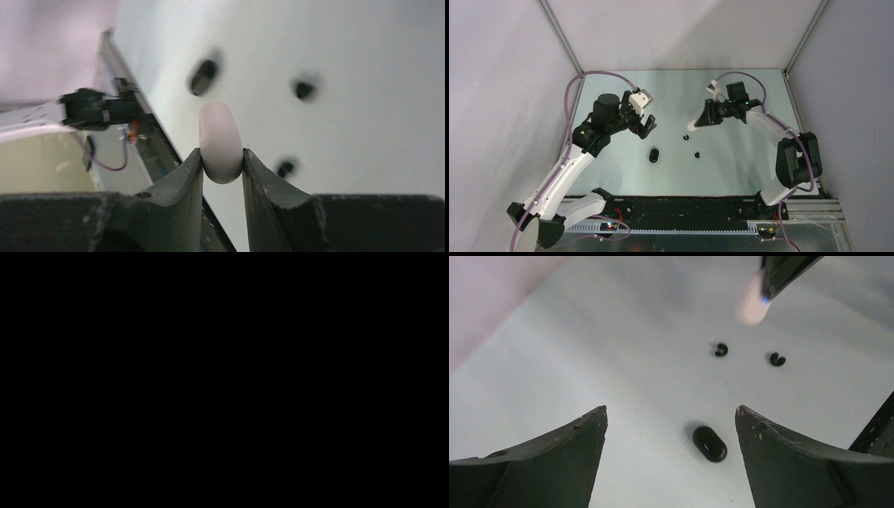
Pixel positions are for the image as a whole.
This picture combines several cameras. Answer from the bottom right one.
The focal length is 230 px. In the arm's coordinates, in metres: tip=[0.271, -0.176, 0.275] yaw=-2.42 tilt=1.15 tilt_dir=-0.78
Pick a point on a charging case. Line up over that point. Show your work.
Charging case: pixel (709, 443)
Spot straight below the gripper: (696, 432)
Offset right in the image ≈ 0.021 m
Offset up in the image ≈ -0.018 m
Image right, in the arm's axes = (cos(yaw), sin(yaw)) = (cos(-2.42), sin(-2.42)) = (-0.751, -0.661)
Image up, in the arm's axes = (-sin(yaw), cos(yaw)) = (0.661, -0.751)
Move = offset right × image right + offset up × image up = 0.021 × (-0.751, -0.661) + (-0.018) × (0.661, -0.751) = (-0.028, 0.000) m
New position = tip + move = (0.271, -0.176) + (-0.028, 0.000) = (0.243, -0.176) m
Length of the move = √((-0.028)² + 0.000²) = 0.028 m
Lined up to begin with (within 0.02 m)? 0.028 ≥ 0.02, so no
